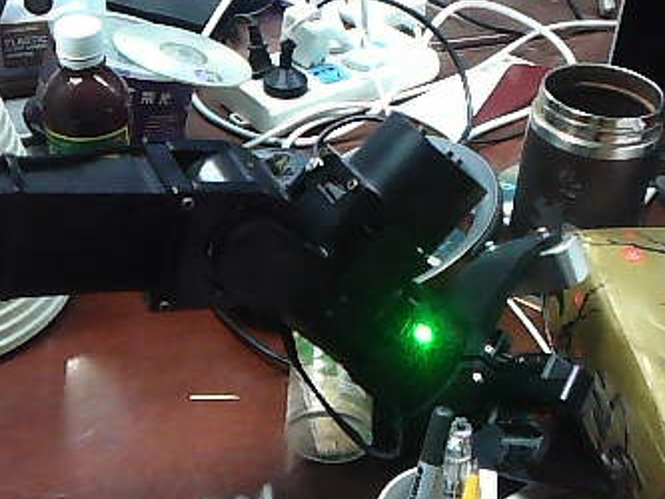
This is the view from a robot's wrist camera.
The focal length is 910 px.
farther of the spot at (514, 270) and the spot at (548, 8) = the spot at (548, 8)
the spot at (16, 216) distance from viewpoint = 330 mm
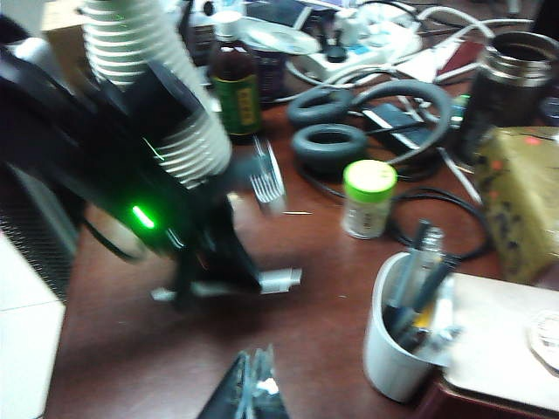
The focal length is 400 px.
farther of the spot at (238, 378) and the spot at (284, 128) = the spot at (284, 128)
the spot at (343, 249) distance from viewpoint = 454 mm
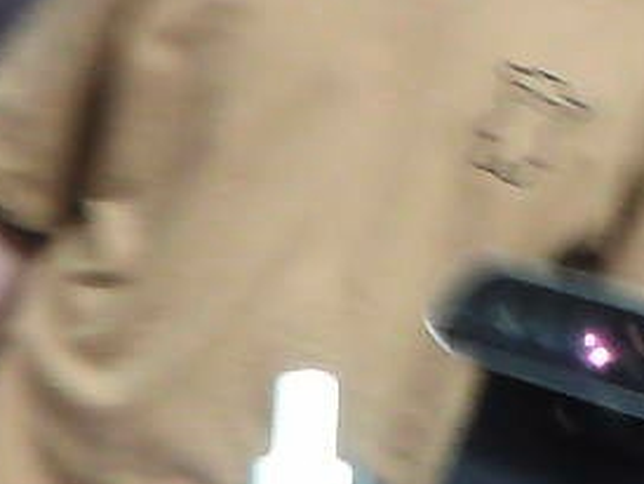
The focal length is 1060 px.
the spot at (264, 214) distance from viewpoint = 600 mm
